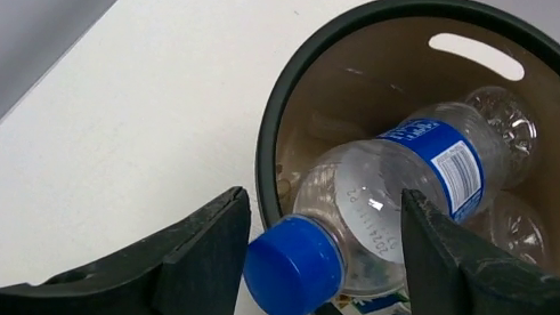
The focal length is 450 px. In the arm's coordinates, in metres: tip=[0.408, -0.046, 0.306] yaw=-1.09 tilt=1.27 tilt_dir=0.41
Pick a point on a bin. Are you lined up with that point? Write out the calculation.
Bin: at (367, 69)
Spot straight below the gripper: (315, 210)
Error right in the image ≈ 0.037 m
Error up in the image ≈ 0.101 m
Image right, in the arm's axes = (cos(yaw), sin(yaw)) = (cos(-1.09), sin(-1.09)) = (0.462, -0.887)
Image up, in the arm's axes = (-sin(yaw), cos(yaw)) = (0.887, 0.462)
Move = error right * image right + error up * image up = 0.037 * (0.462, -0.887) + 0.101 * (0.887, 0.462) = (0.107, 0.014) m
Target = tip + move = (0.408, -0.046) + (0.107, 0.014) = (0.515, -0.032) m
Length of the move = sqrt(0.107^2 + 0.014^2) = 0.108 m
Lined up (within 0.02 m)? 0.108 >= 0.02, so no
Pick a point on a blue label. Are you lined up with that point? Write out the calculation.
Blue label: at (444, 148)
Spot straight below the gripper: (315, 210)
Error right in the image ≈ 0.060 m
Error up in the image ≈ 0.034 m
Image right, in the arm's axes = (cos(yaw), sin(yaw)) = (cos(-1.09), sin(-1.09)) = (0.462, -0.887)
Image up, in the arm's axes = (-sin(yaw), cos(yaw)) = (0.887, 0.462)
Move = error right * image right + error up * image up = 0.060 * (0.462, -0.887) + 0.034 * (0.887, 0.462) = (0.058, -0.038) m
Target = tip + move = (0.408, -0.046) + (0.058, -0.038) = (0.466, -0.084) m
Length of the move = sqrt(0.058^2 + (-0.038)^2) = 0.069 m
Lined up (within 0.02 m)? 0.069 >= 0.02, so no
